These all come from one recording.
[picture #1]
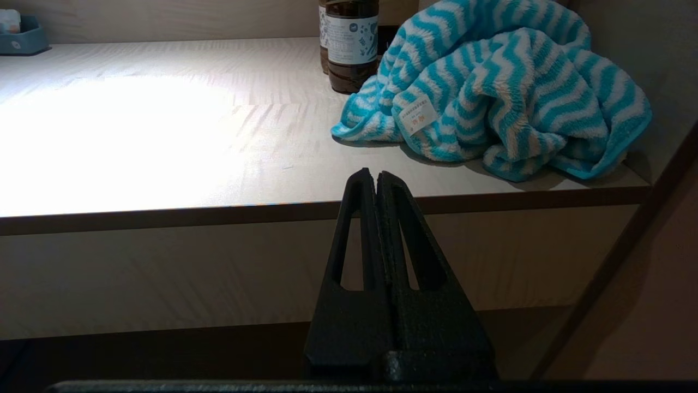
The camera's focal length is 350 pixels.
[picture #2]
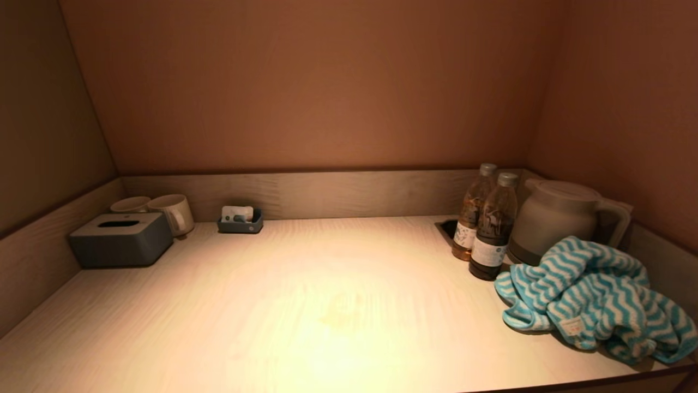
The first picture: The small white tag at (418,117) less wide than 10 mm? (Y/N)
N
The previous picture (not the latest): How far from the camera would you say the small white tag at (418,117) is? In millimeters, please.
The depth is 310 mm.
